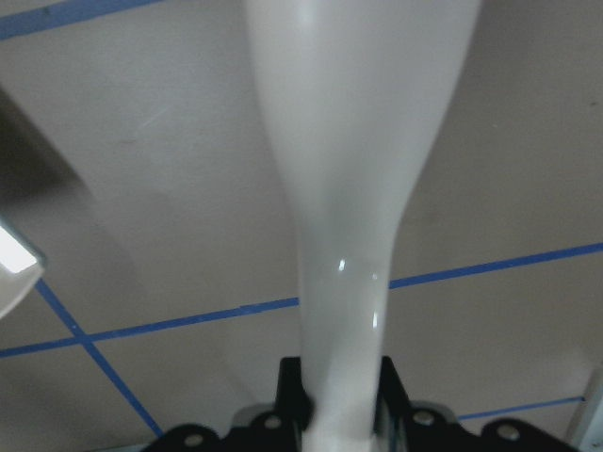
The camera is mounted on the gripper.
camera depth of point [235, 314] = 14.2 inches
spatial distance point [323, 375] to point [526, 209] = 9.8 inches
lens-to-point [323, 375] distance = 5.0 inches
